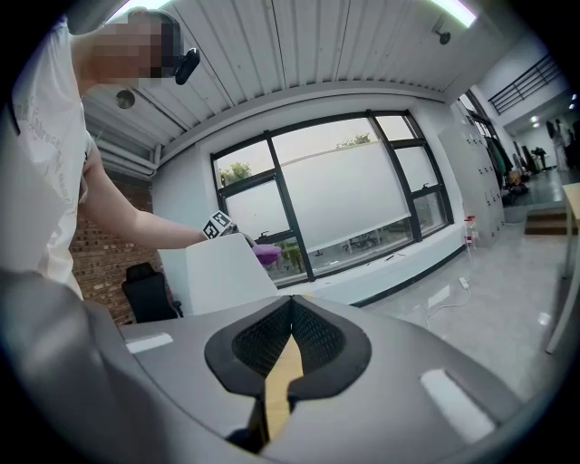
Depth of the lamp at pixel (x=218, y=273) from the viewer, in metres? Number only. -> 0.24
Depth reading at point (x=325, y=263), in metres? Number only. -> 1.78
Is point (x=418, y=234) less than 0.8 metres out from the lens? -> No.
